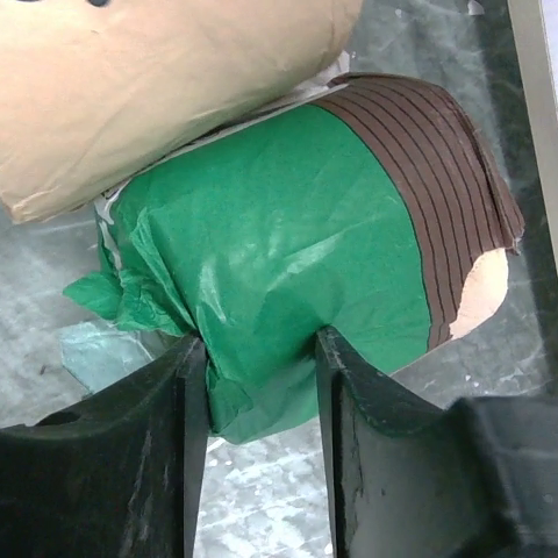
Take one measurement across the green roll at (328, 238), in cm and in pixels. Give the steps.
Actual size ≈ 11.3 cm
Edge pixels: (162, 331), (485, 151)
Size in the image = √((485 − 162)² + (331 − 151)²) = 370 px
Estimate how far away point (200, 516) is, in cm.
25.5
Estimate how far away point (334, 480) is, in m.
0.116
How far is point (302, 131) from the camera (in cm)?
13.2
